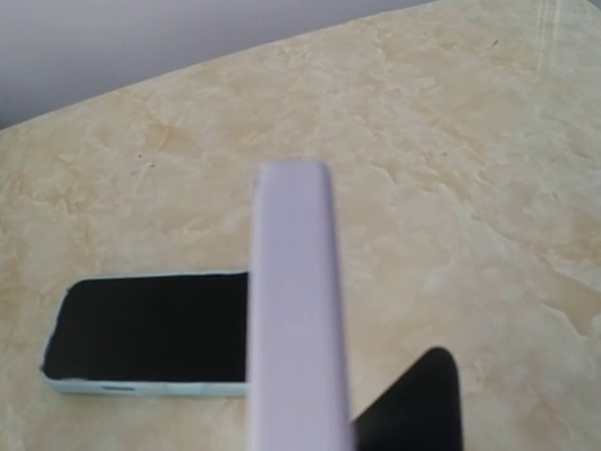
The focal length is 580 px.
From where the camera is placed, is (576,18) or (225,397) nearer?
(225,397)

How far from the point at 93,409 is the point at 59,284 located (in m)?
0.101

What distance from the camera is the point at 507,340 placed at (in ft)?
0.949

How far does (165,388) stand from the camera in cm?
29.2

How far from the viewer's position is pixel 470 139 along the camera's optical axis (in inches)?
15.36

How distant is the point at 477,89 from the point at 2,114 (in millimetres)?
449

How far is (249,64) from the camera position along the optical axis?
0.494m

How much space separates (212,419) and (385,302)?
0.372ft

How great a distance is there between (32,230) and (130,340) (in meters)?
0.152

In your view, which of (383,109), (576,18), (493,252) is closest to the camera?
(493,252)

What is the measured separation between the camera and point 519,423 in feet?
0.854

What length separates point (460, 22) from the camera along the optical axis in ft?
1.604

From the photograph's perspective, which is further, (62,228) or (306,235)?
(62,228)

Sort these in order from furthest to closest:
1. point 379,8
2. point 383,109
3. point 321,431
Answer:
point 379,8
point 383,109
point 321,431

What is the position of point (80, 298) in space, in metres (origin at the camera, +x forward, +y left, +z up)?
(0.337, 0.134, -0.045)

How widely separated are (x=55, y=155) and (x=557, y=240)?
386 mm

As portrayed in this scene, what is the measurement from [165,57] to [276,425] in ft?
1.746

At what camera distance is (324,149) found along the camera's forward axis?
406 millimetres

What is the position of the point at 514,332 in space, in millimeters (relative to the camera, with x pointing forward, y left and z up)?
(292, -113, -57)

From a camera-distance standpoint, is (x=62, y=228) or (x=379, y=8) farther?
(x=379, y=8)

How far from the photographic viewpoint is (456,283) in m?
0.318

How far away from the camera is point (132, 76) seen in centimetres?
54.9

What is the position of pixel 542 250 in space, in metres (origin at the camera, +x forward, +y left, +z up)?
(0.322, -0.142, -0.014)
